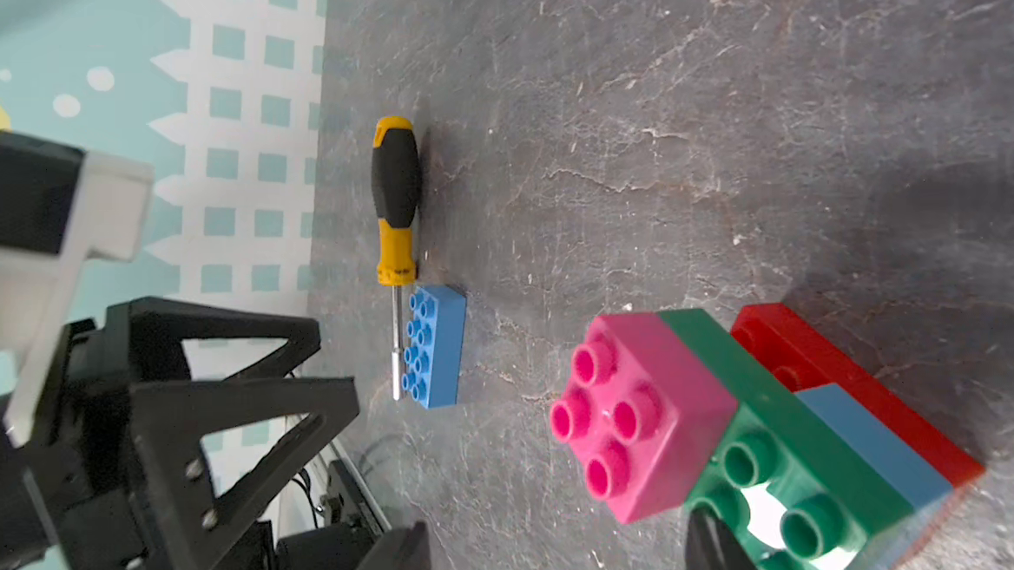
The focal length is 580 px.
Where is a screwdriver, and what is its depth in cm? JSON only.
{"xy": [394, 179], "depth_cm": 38.9}
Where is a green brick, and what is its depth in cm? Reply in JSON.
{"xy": [857, 514], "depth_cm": 10.6}
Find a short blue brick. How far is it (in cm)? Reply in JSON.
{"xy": [440, 305], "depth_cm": 34.3}
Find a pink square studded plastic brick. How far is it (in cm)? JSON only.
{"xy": [642, 414], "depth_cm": 12.1}
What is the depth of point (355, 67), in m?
0.54
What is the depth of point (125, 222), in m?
0.20
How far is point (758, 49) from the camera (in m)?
0.19
